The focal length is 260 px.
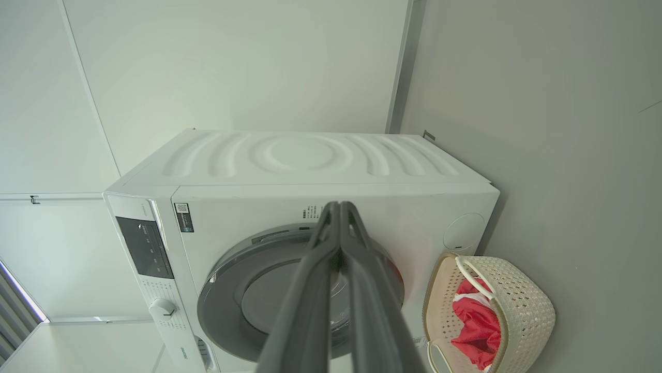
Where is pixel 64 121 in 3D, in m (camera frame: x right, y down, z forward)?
(-0.930, -0.300, 0.848)

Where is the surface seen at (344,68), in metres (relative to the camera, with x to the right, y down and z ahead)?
(0.059, -0.530, 0.967)

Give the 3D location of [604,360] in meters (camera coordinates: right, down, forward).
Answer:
(0.403, 0.224, 0.340)

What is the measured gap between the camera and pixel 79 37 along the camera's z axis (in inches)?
29.30

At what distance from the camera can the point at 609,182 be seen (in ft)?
1.058

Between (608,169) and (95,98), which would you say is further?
(95,98)

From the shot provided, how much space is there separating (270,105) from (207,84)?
227mm

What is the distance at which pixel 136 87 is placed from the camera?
84.6cm

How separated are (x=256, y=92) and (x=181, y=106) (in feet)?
0.888

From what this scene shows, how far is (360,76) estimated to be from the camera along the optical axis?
0.987m

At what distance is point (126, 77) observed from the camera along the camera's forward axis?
825mm

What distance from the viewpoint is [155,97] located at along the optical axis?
2.868ft

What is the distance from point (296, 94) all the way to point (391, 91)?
0.385 meters

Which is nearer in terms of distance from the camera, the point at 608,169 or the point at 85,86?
the point at 608,169

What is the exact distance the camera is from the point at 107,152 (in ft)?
3.039

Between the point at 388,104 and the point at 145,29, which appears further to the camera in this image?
the point at 388,104

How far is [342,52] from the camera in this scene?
0.939 meters

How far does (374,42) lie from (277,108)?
0.442 meters

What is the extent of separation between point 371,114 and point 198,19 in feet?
2.242

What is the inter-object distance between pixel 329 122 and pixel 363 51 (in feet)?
0.946

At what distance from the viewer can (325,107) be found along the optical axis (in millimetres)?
1020
